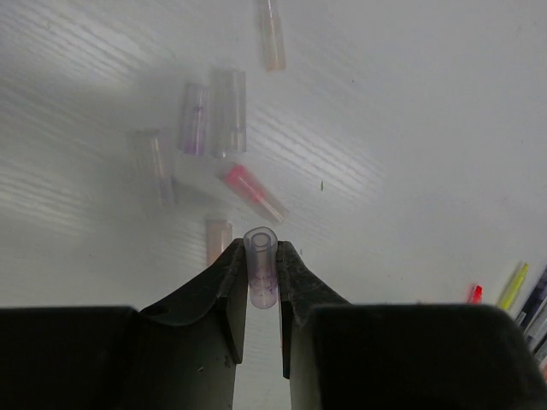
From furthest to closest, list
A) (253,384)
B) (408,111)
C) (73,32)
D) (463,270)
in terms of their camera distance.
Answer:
(463,270) → (253,384) → (408,111) → (73,32)

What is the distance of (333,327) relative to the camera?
0.032 m

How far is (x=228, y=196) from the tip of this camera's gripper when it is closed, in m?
0.046

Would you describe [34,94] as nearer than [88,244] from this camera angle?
Yes

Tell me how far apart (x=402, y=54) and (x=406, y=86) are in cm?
1.8

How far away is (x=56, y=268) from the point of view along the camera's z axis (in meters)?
0.164

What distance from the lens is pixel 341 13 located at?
17.4cm

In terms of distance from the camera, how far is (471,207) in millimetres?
250

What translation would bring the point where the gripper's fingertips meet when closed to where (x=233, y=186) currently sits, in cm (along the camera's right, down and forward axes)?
(-1.7, -2.9, 3.3)

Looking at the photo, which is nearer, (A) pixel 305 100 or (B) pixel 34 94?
(B) pixel 34 94

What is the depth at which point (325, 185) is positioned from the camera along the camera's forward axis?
20.2 centimetres

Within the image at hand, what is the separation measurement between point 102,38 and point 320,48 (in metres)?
0.104

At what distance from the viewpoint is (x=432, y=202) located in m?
0.235

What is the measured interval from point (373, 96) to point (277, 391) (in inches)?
8.28

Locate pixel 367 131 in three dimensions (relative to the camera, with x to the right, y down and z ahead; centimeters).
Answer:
(5.5, -4.7, 20.0)

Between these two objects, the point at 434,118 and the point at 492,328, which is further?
the point at 434,118

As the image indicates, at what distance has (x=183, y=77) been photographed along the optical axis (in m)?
0.158

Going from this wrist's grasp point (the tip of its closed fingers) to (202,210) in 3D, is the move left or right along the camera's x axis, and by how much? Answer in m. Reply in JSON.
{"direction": "left", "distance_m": 0.033}

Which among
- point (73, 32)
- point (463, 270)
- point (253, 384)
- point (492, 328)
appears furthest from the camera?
point (463, 270)

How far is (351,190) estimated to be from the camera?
0.687 ft

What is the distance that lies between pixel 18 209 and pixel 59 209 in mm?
16

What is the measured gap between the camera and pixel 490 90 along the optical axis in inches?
8.78

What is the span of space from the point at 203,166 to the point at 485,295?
0.874 ft

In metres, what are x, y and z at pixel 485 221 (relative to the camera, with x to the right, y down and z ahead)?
(0.164, 0.009, 0.260)

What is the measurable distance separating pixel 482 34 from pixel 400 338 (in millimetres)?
244

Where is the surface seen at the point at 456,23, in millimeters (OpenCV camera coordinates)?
(109, -112, 199)

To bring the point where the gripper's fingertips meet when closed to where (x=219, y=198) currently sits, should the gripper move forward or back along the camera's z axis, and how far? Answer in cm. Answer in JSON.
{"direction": "forward", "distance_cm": 3.2}
